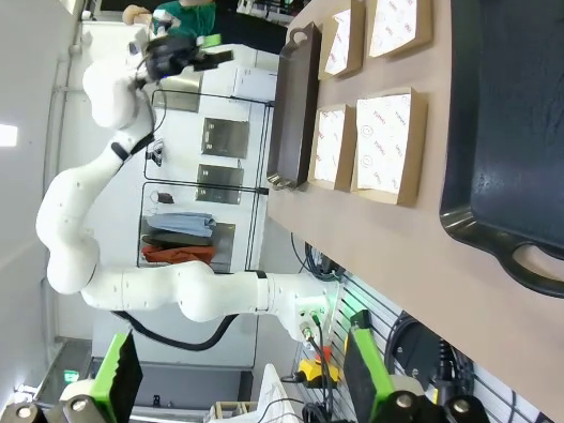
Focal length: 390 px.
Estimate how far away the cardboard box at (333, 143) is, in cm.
68.8
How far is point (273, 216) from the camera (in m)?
1.071
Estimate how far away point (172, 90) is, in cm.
410.5
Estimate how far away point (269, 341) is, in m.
3.800
